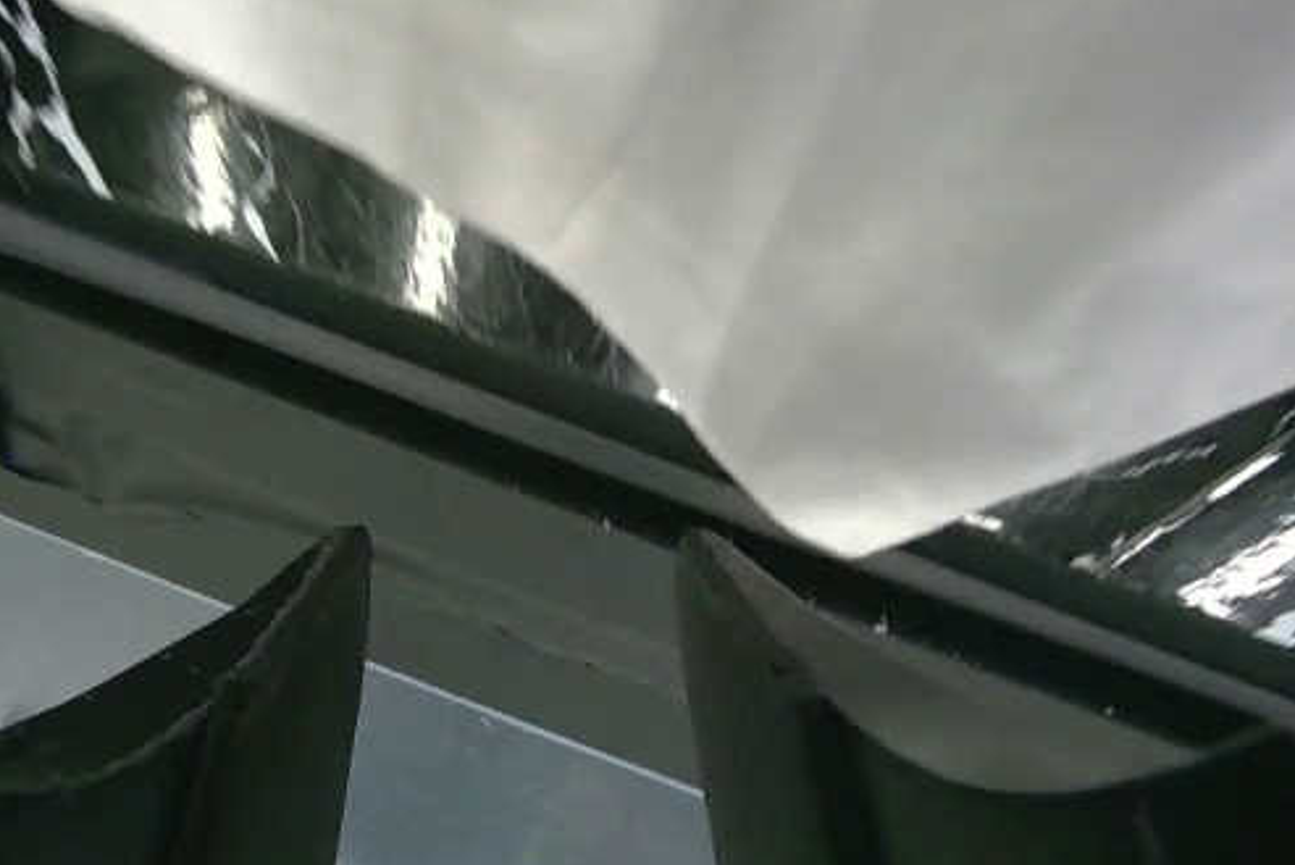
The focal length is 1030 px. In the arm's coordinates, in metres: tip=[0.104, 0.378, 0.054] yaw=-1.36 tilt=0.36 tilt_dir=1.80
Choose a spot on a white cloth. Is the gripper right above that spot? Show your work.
White cloth: pixel (923, 109)
Spot straight below the gripper: (613, 344)
Offset right in the image ≈ 0.037 m
Offset up in the image ≈ 0.054 m
Image right, in the arm's axes = (cos(yaw), sin(yaw)) = (cos(-1.36), sin(-1.36)) = (0.209, -0.978)
Image up, in the arm's axes = (-sin(yaw), cos(yaw)) = (0.978, 0.209)
Move = offset right × image right + offset up × image up = 0.037 × (0.209, -0.978) + 0.054 × (0.978, 0.209) = (0.061, -0.025) m
New position = tip + move = (0.104, 0.378) + (0.061, -0.025) = (0.165, 0.353) m
Distance to move = √(0.061² + (-0.025)²) = 0.066 m
Lined up (within 0.02 m)? 0.066 ≥ 0.02, so no
